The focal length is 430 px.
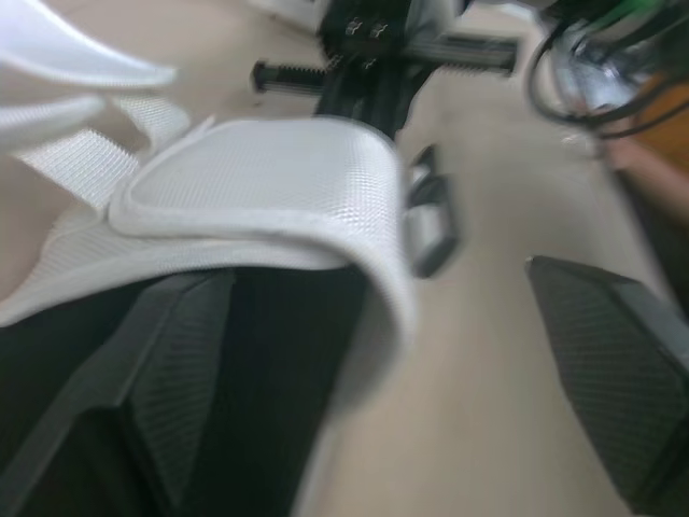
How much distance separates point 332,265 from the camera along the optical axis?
0.091 m

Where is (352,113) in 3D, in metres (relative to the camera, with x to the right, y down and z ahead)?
(0.002, -0.057, 0.174)

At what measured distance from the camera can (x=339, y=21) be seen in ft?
0.573

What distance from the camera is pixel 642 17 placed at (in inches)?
9.65

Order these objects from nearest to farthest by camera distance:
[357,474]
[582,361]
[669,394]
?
[669,394] → [582,361] → [357,474]

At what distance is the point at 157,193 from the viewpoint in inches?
4.04

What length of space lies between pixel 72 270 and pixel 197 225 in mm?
31

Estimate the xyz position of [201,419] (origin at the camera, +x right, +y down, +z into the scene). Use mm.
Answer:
(-27, 30, 77)

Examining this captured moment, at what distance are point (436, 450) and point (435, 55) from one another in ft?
0.509

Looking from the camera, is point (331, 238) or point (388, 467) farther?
point (388, 467)

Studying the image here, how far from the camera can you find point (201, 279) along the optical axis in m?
0.084

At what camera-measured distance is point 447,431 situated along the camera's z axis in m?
0.139

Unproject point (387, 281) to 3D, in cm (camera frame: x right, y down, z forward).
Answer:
(0.8, 0.6, 9.1)

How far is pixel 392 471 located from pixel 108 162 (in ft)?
0.412

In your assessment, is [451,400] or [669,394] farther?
[451,400]

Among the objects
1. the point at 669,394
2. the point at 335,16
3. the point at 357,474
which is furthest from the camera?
the point at 335,16

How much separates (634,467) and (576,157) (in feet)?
1.047

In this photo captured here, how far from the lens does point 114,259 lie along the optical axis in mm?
92

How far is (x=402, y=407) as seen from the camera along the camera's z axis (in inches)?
5.52

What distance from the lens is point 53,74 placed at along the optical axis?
14.2 centimetres

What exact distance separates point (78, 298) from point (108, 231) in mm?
17

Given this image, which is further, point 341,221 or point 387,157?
point 387,157

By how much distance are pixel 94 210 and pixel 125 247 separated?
0.026m
